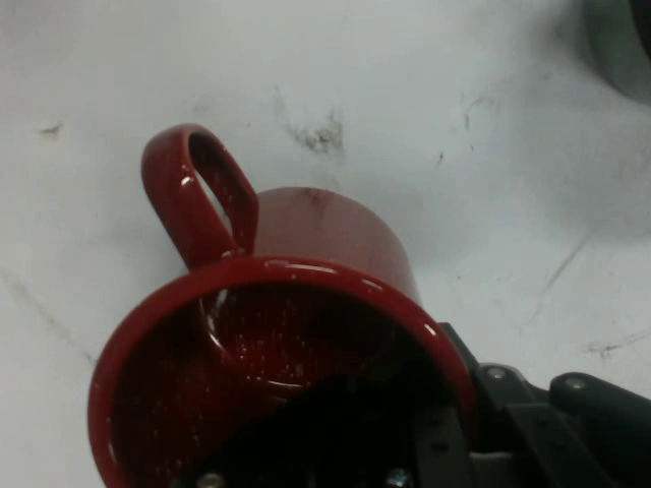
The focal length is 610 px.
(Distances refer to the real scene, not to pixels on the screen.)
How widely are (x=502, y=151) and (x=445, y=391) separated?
130mm

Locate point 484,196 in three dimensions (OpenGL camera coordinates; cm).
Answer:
(6.2, 1.8, -24.2)

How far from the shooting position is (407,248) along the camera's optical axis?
0.251 meters

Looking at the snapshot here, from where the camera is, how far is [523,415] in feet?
0.365

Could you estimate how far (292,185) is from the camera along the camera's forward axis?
9.96 inches

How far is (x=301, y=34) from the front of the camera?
239 millimetres

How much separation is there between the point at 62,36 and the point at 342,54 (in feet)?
0.382

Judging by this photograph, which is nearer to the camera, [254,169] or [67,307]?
[254,169]

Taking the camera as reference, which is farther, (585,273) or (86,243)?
(86,243)

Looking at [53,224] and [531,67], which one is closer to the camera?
[531,67]

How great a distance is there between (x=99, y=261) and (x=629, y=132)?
0.732 feet

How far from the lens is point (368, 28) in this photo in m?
0.235

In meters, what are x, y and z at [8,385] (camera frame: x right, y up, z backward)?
(-0.154, -0.069, -0.300)

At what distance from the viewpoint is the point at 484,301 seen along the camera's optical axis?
25.2cm

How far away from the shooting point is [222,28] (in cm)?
24.4

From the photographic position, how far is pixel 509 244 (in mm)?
245

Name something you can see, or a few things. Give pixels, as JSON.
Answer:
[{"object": "red mug", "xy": [306, 336]}]
